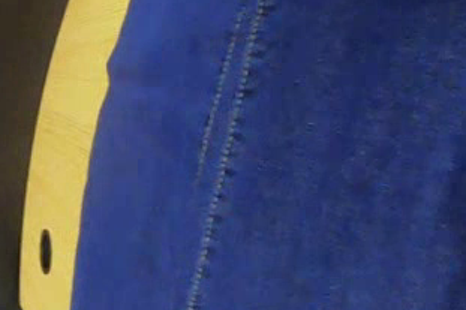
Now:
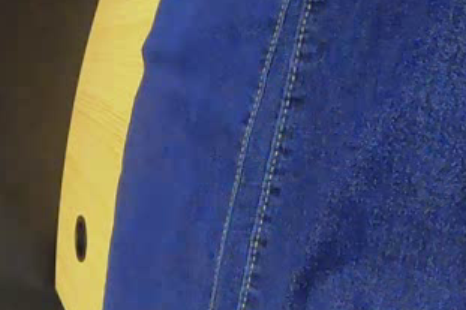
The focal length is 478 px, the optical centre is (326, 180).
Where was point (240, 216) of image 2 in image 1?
[202, 206]
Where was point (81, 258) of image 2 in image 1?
[46, 270]
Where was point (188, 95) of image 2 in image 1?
[152, 102]
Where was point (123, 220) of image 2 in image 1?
[89, 228]
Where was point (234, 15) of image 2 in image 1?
[195, 30]
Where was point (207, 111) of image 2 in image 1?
[170, 116]
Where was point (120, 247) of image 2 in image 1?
[86, 254]
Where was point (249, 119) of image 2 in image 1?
[210, 120]
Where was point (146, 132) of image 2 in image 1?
[111, 141]
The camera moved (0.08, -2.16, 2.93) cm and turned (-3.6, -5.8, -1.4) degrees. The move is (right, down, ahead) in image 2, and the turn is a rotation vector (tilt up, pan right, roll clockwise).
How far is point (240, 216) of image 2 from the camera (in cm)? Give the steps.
Match in image 1: (202, 206)
Lens distortion: too large to triangulate
Depth by eye: about 23.6 cm
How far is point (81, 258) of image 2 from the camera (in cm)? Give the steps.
Match in image 1: (46, 270)
Lens distortion: too large to triangulate
Depth by eye: about 51.0 cm
